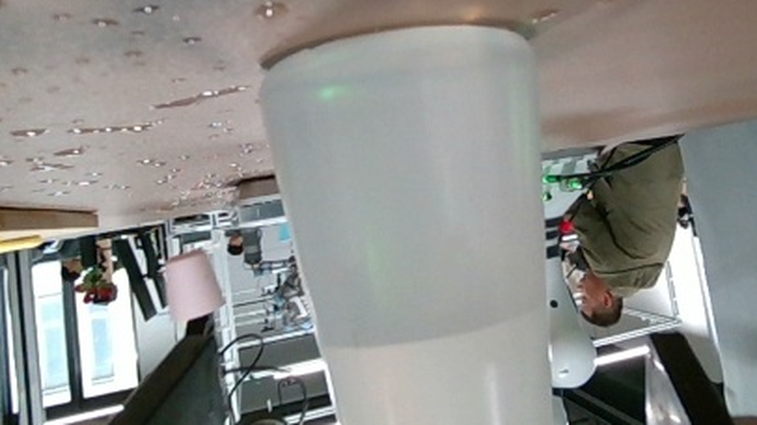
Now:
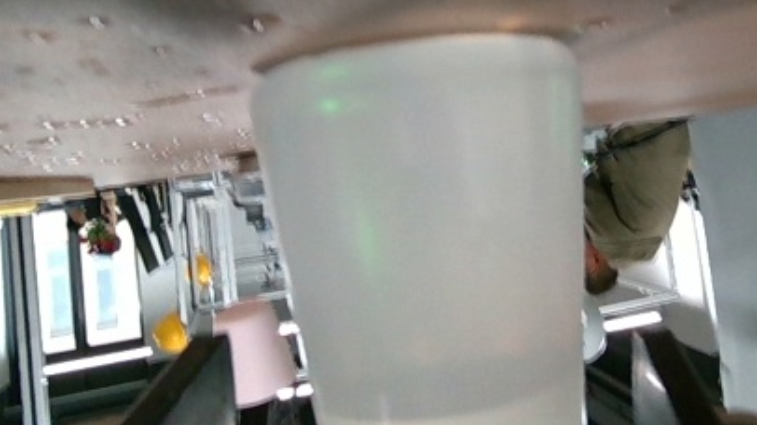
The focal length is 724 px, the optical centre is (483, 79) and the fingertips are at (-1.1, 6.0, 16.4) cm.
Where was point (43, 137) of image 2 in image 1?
[68, 150]
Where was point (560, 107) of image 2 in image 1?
[519, 94]
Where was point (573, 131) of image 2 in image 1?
[531, 117]
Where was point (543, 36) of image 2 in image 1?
[501, 27]
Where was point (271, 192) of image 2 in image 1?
[282, 181]
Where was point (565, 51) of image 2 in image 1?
[521, 41]
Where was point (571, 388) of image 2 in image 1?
[536, 325]
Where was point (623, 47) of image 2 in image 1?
[577, 44]
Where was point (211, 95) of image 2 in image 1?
[224, 96]
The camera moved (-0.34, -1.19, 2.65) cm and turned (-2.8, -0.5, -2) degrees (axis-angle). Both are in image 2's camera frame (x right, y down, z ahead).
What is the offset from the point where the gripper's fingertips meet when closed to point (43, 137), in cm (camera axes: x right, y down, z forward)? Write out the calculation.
Same point in image 1: (68, 150)
Lens distortion: small
Corrected for the turn = (68, 150) rotated by (2.8, 0.5, 2) degrees = (76, 100)
Disparity in y = 100 - 137 = -37 px
Pixels from centre = 100 - 79 = 21 px
Depth = (focal length * move down - pixels from centre * move ahead) / disparity = (724 * (-1.19) - 21 * 2.65) / (-37) = (-861.56 - 55.65) / (-37) = -917.21 / (-37) = 24.8 cm
Right of the camera = (x - centre x) * depth / focal length = (43 - 483) * 24.8 / 724 = -15.1 cm
Down from the camera = (y - centre y) * depth / focal length = (137 - 79) * 24.8 / 724 = 2.0 cm
Offset = (right, down, depth) - fingertips = (-15.1, 2.0, 24.8) - (-1.1, 6.0, 16.4) = (-14.0, -4.0, 8.4) cm
Is that point where the fingertips would close? no
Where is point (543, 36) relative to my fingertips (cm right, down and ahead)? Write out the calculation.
Same point in image 1: (501, 27)
Lens distortion: small
Corrected for the turn = (501, 27) rotated by (2.8, 0.5, 2) degrees = (510, -8)
Disparity in y = -8 - 36 = -44 px
Pixels from centre = -8 - 79 = -87 px
Depth = (focal length * move down - pixels from centre * move ahead) / disparity = (724 * (-1.19) - (-87) * 2.65) / (-44) = (-861.56 - (-230.55)) / (-44) = -631.01 / (-44) = 14.3 cm
Right of the camera = (x - centre x) * depth / focal length = (543 - 483) * 14.3 / 724 = 1.2 cm
Down from the camera = (y - centre y) * depth / focal length = (36 - 79) * 14.3 / 724 = -0.8 cm
Offset = (right, down, depth) - fingertips = (1.2, -0.8, 14.3) - (-1.1, 6.0, 16.4) = (2.3, -6.8, -2.1) cm
Is that point where the fingertips would close? no
